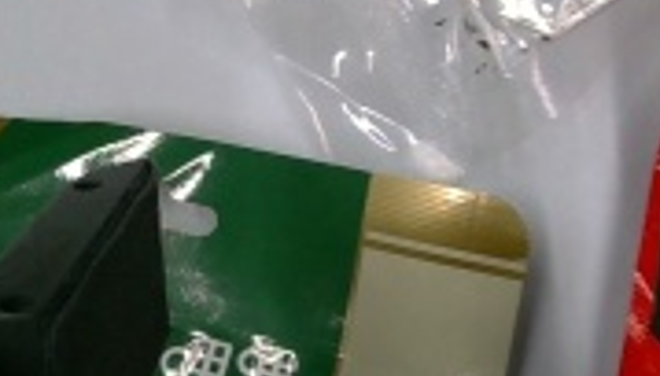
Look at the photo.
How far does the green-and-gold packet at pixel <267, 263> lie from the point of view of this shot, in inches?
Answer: About 5.3 in.
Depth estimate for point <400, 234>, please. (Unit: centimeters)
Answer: About 12.9 cm.
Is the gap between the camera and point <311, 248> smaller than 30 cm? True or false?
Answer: True.
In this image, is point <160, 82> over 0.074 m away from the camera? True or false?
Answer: True.
